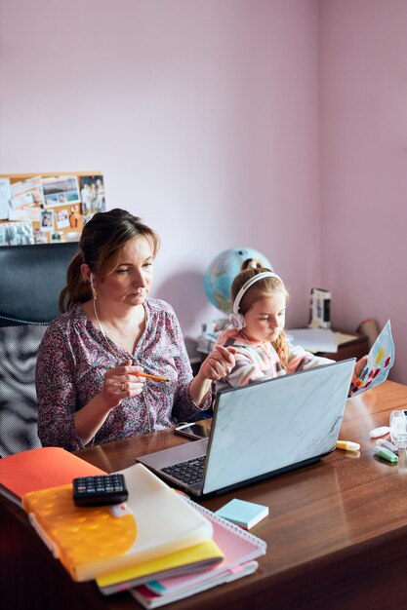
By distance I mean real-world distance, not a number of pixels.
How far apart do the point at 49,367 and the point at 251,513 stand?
2.36 ft

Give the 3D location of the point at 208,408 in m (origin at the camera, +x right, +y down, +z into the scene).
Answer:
(0.01, 0.28, 2.02)

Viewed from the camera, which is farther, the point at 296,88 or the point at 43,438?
the point at 296,88

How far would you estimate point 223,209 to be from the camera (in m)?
3.25

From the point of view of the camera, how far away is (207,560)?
3.39 ft

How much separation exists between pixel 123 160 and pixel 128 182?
0.29 feet

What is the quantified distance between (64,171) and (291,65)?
1.17 metres

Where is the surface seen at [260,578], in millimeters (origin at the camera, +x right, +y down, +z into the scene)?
(78, 379, 1051)

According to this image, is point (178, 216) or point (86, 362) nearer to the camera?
point (86, 362)

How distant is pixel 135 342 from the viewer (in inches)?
75.4

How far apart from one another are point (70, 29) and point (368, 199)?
138 centimetres

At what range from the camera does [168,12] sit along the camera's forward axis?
3.00 meters

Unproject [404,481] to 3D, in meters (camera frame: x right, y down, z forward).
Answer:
(0.37, 0.32, 1.38)

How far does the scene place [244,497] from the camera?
1326 millimetres

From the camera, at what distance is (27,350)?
6.77 feet

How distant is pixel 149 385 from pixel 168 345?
13 centimetres

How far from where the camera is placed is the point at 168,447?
1.59 m

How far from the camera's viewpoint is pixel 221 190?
127 inches

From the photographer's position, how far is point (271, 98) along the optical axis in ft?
10.9

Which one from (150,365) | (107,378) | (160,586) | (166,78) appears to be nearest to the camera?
(160,586)

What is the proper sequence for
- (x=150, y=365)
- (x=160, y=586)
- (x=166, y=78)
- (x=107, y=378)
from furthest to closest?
(x=166, y=78)
(x=150, y=365)
(x=107, y=378)
(x=160, y=586)

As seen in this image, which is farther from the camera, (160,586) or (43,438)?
(43,438)

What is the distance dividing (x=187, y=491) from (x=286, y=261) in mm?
2212
